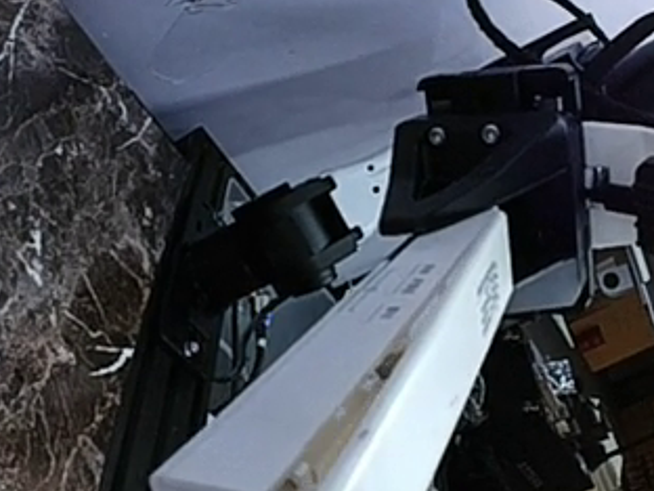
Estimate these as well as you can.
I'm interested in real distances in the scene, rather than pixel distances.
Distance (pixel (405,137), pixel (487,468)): 142.0 inches.
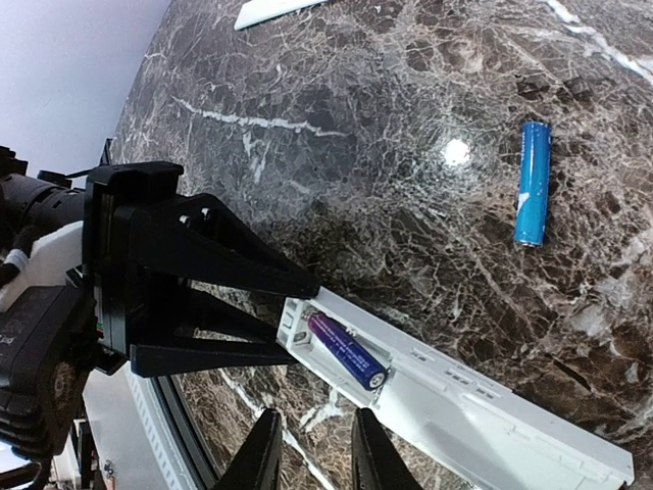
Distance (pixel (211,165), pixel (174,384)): 7.6 inches.
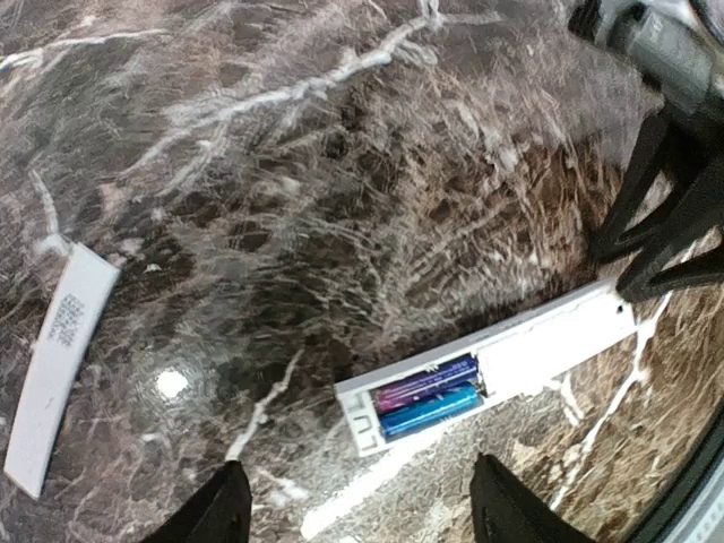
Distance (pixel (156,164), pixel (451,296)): 6.0 inches.
